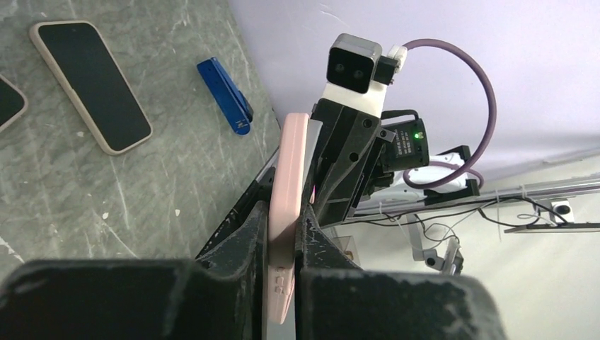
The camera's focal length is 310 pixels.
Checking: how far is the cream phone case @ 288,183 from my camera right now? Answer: approximately 13.2 cm
